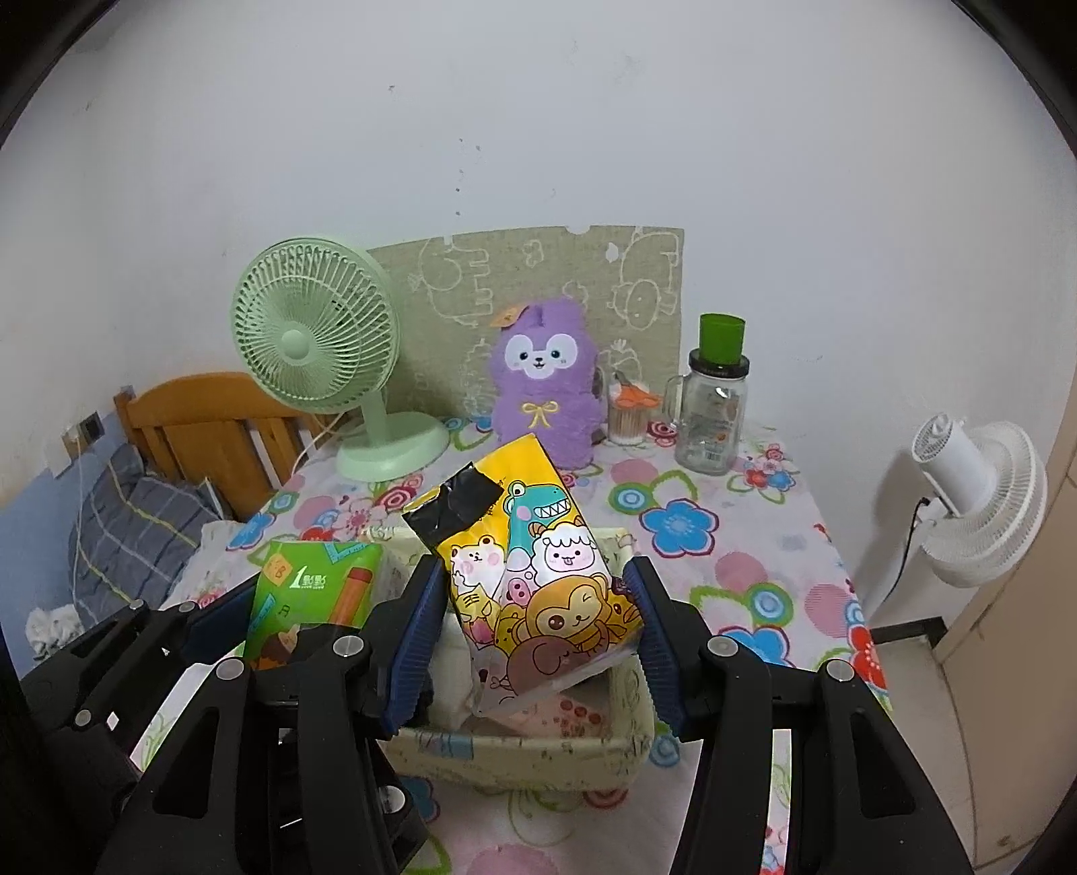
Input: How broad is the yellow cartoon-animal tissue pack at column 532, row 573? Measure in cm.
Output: 4.2
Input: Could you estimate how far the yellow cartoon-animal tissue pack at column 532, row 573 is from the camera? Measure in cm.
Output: 10.5
